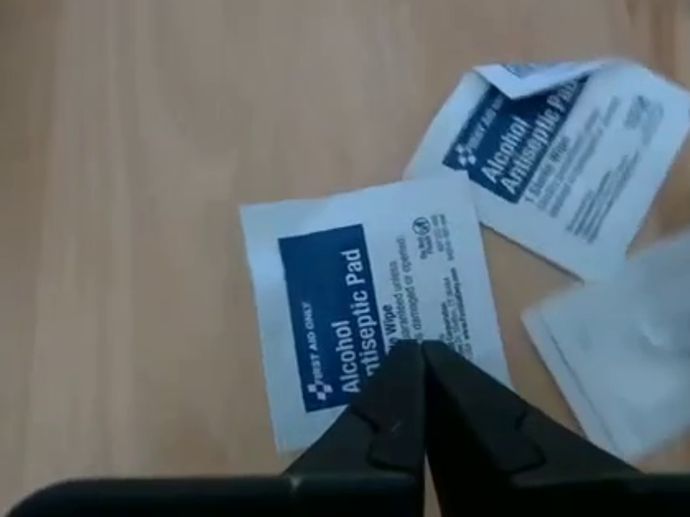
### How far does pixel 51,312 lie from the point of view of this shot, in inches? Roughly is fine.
About 5 inches

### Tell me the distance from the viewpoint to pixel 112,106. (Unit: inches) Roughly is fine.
About 5 inches

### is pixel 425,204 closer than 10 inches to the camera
Yes

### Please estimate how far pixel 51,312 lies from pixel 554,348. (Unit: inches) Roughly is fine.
About 4 inches

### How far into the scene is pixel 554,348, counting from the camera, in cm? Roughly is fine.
About 11 centimetres

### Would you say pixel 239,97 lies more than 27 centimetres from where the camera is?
No

